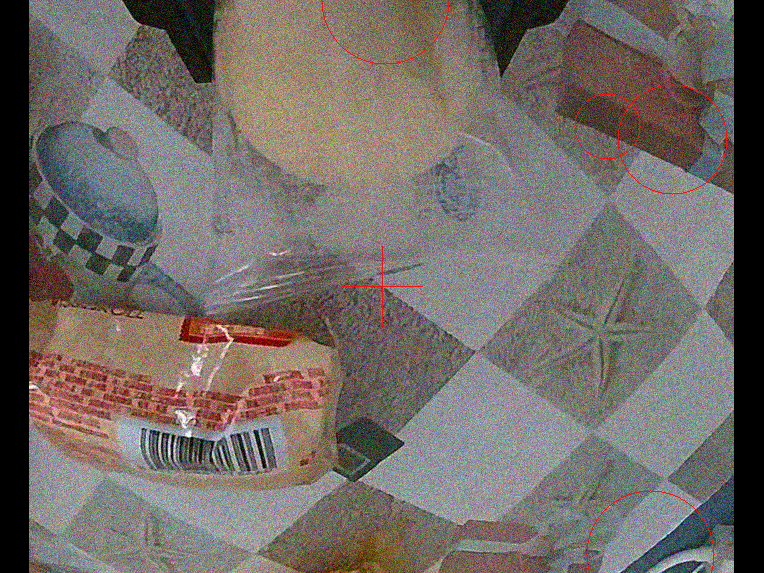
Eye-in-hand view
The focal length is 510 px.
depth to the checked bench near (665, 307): 15.9 cm
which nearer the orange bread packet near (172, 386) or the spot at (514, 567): the orange bread packet near (172, 386)
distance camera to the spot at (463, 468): 17.4 cm
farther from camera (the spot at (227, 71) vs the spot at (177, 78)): the spot at (177, 78)
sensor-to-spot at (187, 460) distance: 10.8 cm
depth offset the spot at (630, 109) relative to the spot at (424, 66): 4.1 cm
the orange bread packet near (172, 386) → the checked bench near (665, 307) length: 15.4 cm
